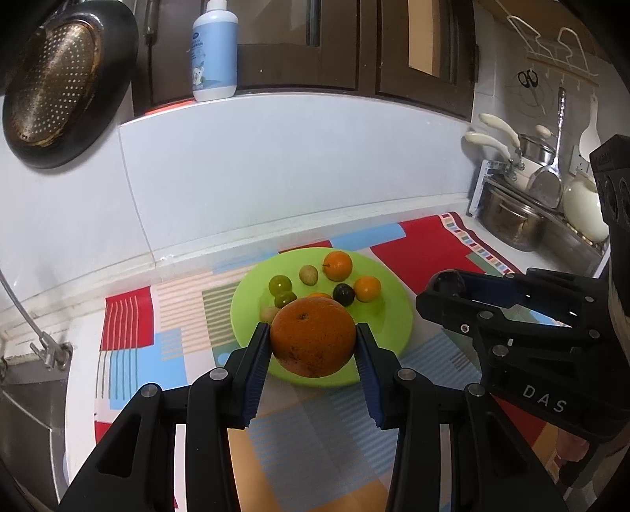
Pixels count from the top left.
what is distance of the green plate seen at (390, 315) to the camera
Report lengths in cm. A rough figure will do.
~28cm
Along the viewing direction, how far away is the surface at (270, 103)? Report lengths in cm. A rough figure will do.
~25cm
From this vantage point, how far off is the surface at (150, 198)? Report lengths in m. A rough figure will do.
~0.25m
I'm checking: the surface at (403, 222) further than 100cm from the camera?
no
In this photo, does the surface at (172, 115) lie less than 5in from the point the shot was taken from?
no
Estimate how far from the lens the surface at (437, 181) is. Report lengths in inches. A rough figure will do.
~18in
